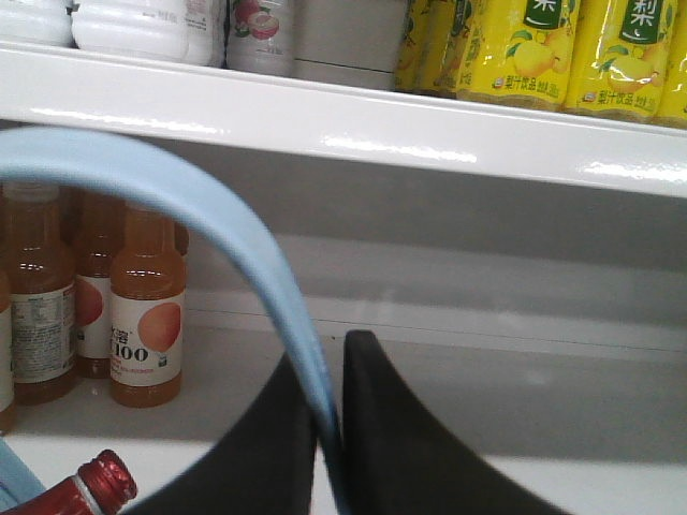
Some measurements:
What's the depth of the spot at pixel (213, 167) in this frame (cm)?
57.0
Check whether the spot at pixel (351, 407) lies at a greater depth than the spot at pixel (163, 234).
No
Please determine how far apart the spot at pixel (351, 407) and the spot at pixel (373, 214) are. [cm]
50.0
Compute the depth of the spot at pixel (159, 283) in camera coordinates. [cm]
43.1
Looking at this photo, what's the depth of the spot at pixel (373, 214) (cm)?
58.7
Tell me whether the spot at pixel (570, 104) is closer to the camera than the spot at pixel (530, 423).
Yes
